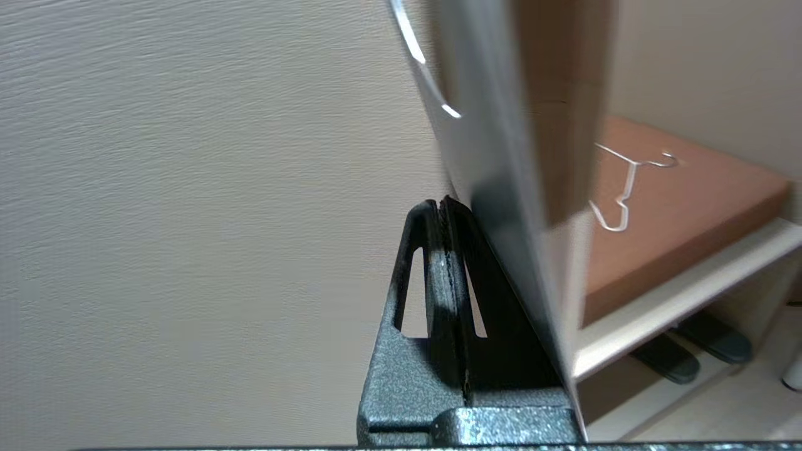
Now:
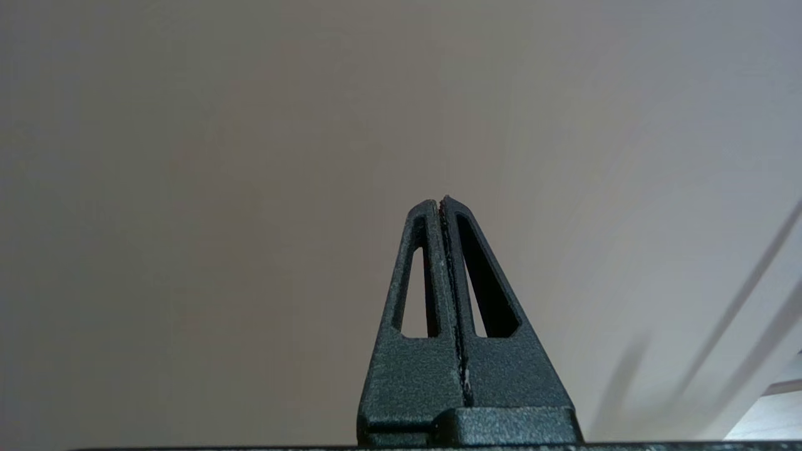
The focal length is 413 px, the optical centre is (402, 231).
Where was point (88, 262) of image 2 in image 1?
out of view
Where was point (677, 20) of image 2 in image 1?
[164, 353]
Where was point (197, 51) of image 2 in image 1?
out of view
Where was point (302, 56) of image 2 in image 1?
out of view
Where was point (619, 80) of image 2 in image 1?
[135, 417]
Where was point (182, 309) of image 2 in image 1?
out of view
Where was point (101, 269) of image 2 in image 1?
out of view
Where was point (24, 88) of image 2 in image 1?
out of view
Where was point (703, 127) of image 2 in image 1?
[299, 406]
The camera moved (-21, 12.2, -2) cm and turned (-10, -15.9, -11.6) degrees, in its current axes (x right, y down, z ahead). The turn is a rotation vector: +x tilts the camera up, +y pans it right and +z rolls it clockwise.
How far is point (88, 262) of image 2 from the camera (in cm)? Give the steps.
In image 1: out of view, so can't triangulate
Depth: about 30.6 cm
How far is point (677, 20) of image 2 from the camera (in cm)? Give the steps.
In image 1: (164, 353)
Lens distortion: small
Without the rotation = (164, 353) rotated by (10, 15.9, 11.6) degrees = (292, 236)
Parallax in x = 292 - 677 = -385 px
Pixels from centre = 292 - 402 = -110 px
Depth = (focal length * move right - pixels from centre * move ahead) / parallax = (413 * (-21) - (-110) * (-2)) / (-385) = (-8673 - 220) / (-385) = -8893 / (-385) = 23.1 cm
